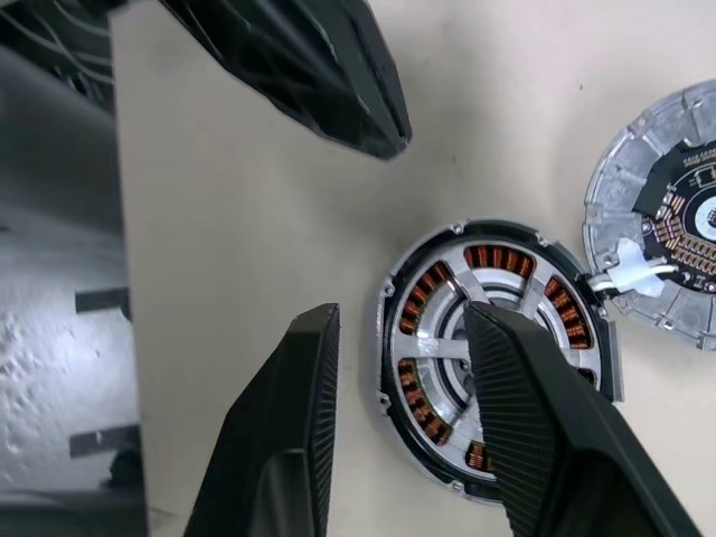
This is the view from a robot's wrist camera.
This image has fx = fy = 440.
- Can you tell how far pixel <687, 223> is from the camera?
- The camera is 15.4 centimeters from pixel <687, 223>.
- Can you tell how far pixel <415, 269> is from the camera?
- The camera is 14.4 centimeters from pixel <415, 269>.
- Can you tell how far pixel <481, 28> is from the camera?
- The camera is 20.2 centimeters from pixel <481, 28>.
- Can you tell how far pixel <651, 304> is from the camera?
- The camera is 15.5 centimeters from pixel <651, 304>.
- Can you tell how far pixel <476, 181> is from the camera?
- The camera is 18.5 centimeters from pixel <476, 181>.
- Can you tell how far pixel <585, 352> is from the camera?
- The camera is 15.3 centimeters from pixel <585, 352>.
